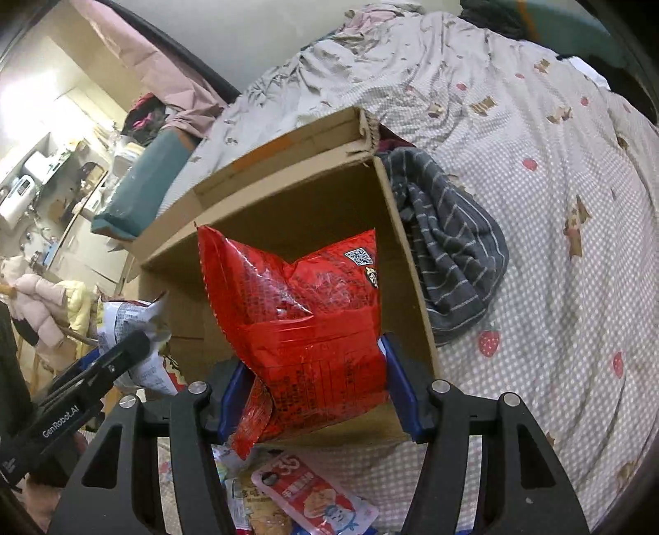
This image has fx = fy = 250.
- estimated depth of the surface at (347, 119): 0.29 m
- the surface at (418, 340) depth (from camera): 0.20 m
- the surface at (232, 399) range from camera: 0.07 m
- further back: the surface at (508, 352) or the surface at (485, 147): The surface at (485, 147)
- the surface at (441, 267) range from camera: 0.20 m
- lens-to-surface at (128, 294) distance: 1.84 m
